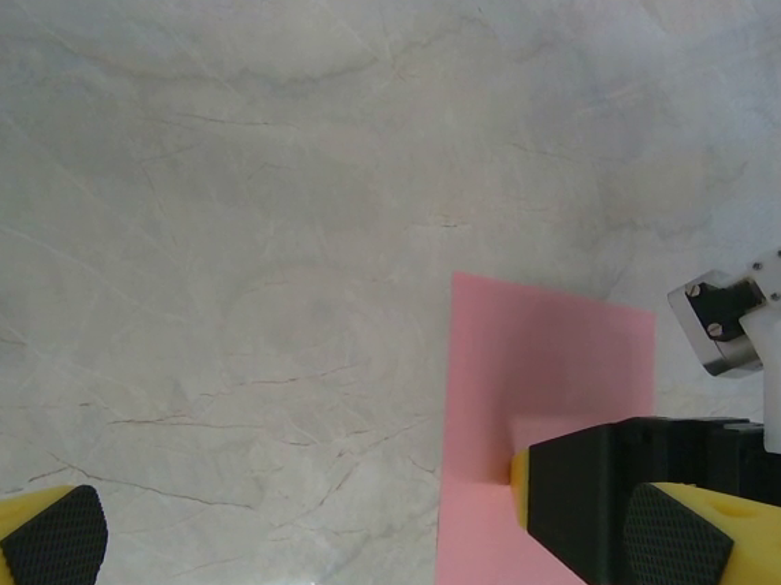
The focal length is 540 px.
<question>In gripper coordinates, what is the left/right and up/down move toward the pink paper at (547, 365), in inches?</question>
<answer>right 3.9 / down 3.0</answer>
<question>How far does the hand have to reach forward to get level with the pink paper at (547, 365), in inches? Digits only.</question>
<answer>6.7</answer>
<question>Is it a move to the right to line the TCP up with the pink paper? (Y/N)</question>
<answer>Y</answer>
